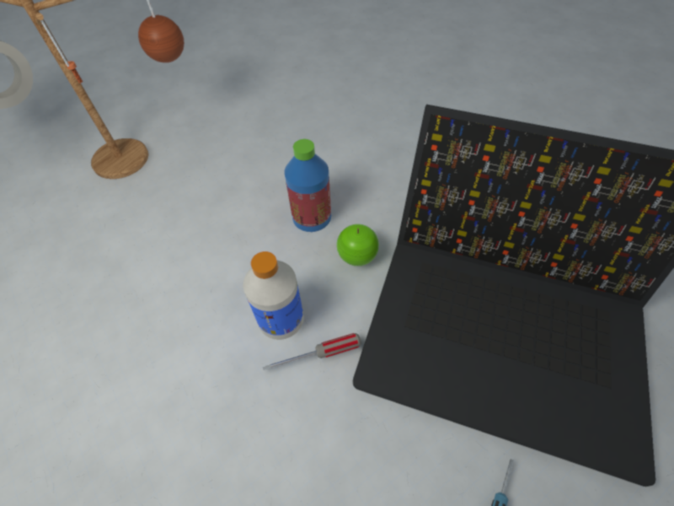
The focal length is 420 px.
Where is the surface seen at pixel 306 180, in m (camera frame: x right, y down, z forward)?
(-0.044, -0.103, 0.597)

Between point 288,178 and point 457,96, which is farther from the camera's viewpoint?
point 457,96

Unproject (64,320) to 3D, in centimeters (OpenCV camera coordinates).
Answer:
(-39.6, 9.7, 60.7)

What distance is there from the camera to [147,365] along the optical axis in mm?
565

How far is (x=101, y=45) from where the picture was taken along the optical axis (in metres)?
1.036

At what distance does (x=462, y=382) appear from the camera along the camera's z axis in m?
0.529

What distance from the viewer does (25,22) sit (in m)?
1.114

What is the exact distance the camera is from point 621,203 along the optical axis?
1.679 feet

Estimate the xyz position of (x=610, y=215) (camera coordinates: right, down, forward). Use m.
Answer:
(0.343, -0.047, 0.524)

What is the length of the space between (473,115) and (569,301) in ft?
0.973

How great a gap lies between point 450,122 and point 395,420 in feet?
1.233

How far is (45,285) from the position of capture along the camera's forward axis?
2.105 ft

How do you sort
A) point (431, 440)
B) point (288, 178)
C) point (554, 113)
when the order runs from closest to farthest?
point (431, 440)
point (288, 178)
point (554, 113)

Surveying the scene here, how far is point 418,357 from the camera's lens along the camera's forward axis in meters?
0.550

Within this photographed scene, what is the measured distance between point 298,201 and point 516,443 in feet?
1.404

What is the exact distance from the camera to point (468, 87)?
90.2cm

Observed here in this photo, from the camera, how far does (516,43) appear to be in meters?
0.996

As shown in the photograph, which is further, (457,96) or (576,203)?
(457,96)

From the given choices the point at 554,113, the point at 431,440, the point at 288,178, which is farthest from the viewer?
the point at 554,113

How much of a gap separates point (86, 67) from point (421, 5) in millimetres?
855

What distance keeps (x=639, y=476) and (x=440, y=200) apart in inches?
15.57

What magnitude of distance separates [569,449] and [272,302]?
1.262 ft
